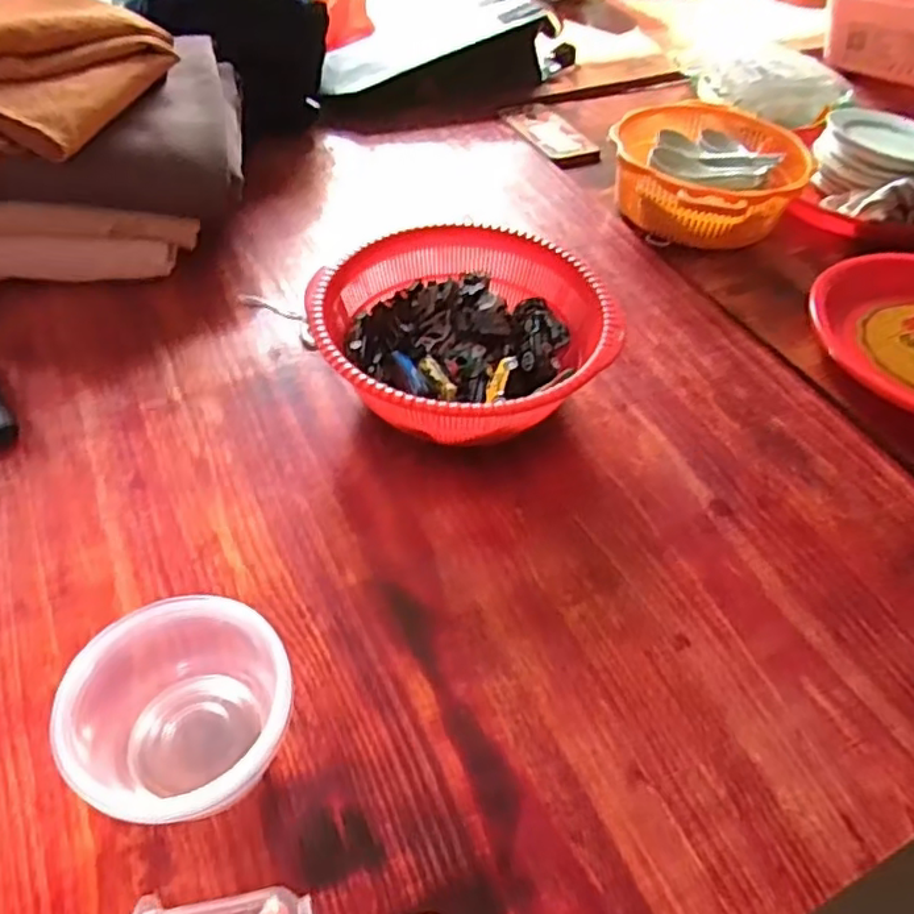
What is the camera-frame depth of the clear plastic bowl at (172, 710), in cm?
41.2
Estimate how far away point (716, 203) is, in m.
0.807
